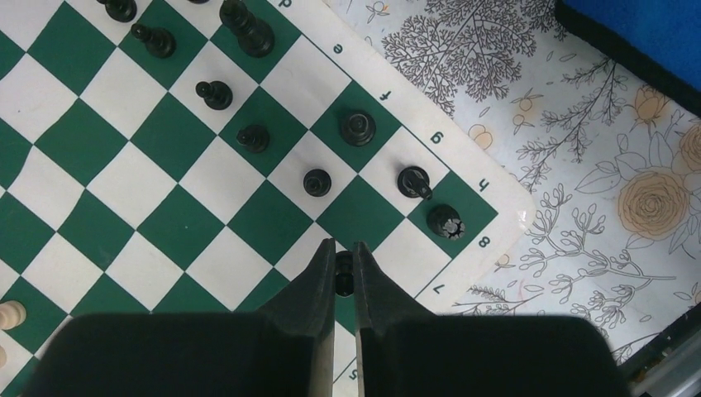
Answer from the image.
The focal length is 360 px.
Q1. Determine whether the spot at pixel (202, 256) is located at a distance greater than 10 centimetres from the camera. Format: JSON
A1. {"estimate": true}

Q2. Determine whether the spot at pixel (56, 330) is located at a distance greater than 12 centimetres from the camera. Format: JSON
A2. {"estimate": true}

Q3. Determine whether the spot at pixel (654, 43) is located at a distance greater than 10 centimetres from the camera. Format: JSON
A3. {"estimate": true}

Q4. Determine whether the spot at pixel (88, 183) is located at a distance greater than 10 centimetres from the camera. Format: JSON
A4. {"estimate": true}

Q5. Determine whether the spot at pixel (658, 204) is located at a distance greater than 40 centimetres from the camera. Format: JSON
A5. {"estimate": false}

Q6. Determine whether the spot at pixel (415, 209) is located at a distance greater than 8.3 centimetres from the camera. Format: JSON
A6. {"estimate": true}

